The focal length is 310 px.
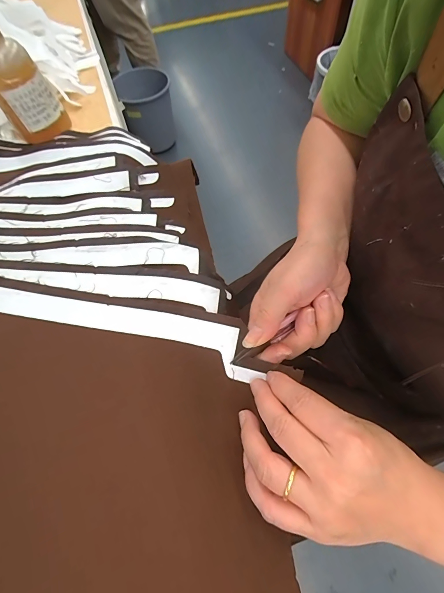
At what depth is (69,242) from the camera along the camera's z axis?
0.304m

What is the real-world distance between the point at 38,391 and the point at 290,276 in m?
0.224

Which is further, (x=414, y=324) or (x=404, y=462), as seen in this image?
(x=414, y=324)

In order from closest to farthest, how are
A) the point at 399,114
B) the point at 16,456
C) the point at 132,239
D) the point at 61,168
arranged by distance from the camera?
the point at 399,114, the point at 16,456, the point at 132,239, the point at 61,168

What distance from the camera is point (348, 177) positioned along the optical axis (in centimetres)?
27.8

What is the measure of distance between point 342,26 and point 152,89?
92.3cm

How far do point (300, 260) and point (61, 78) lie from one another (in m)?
0.431

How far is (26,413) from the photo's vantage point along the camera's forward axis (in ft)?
0.832

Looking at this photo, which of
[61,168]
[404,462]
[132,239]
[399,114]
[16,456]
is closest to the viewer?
[404,462]

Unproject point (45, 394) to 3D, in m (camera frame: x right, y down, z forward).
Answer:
(-0.144, 0.080, 0.259)

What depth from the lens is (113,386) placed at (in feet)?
0.826

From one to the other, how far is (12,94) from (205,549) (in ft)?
1.530

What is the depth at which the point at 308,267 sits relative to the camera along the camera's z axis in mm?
230

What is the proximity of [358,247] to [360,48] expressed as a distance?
0.149 m

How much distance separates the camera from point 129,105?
123.5 centimetres

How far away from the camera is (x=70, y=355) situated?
0.264 m

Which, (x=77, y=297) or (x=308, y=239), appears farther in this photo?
(x=77, y=297)

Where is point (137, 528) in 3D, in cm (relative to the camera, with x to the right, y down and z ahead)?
(-5.6, 15.5, 21.0)

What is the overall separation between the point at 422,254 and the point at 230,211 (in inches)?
88.29

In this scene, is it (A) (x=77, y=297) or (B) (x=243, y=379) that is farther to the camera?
(A) (x=77, y=297)

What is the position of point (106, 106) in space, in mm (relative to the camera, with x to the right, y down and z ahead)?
(-159, -263, 433)

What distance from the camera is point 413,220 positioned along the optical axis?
7.67 inches

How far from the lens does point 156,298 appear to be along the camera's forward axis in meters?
0.272
